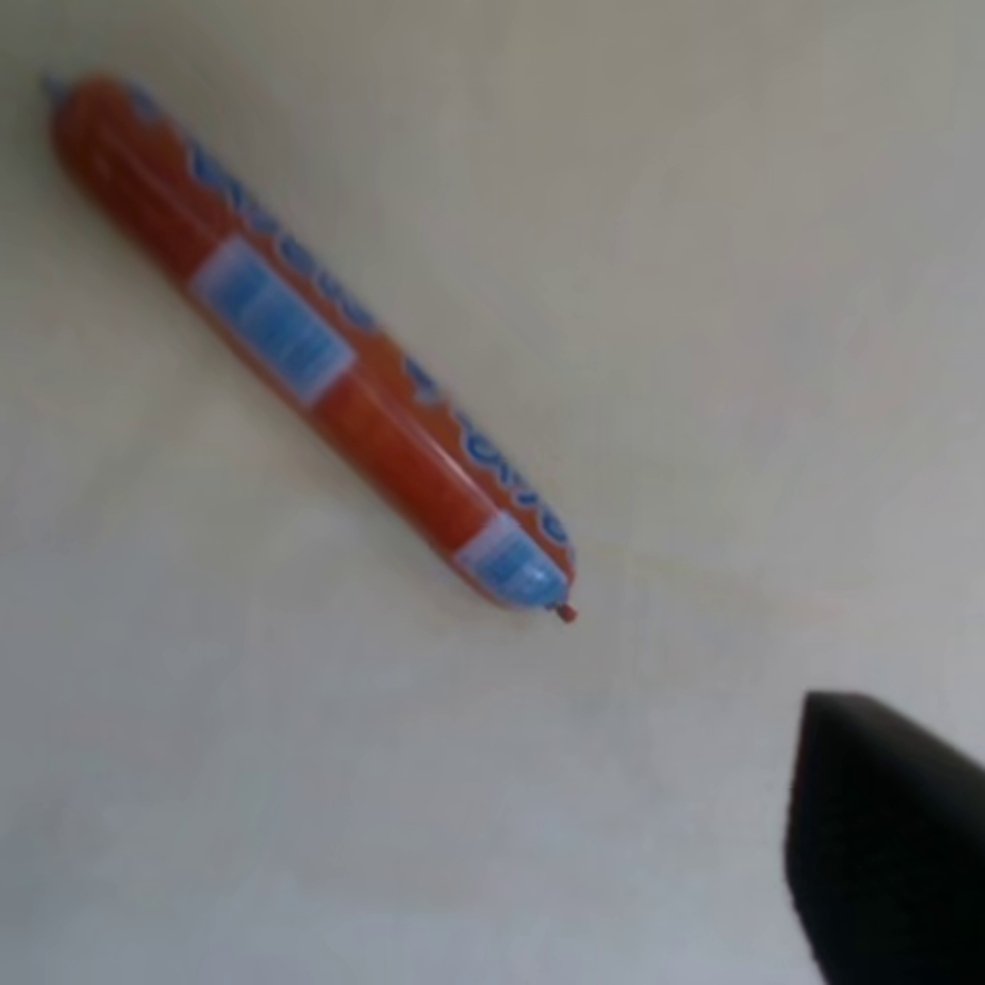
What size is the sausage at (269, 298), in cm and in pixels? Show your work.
True span: about 17.9 cm
Opposite edges: (51, 80), (568, 597)
Apparent span = sqrt((568 - 51)^2 + (597 - 80)^2) = 731 px
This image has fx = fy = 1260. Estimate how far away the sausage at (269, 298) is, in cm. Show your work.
Distance = focal length * true span / apparent span = 1260 * 17.9 / 731 = 30.9 cm
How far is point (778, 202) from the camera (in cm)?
32.2
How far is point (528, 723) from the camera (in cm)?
32.9
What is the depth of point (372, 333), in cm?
30.5
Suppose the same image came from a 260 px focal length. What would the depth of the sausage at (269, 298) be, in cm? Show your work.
Distance = focal length * true span / apparent span = 260 * 17.9 / 731 = 6.4 cm
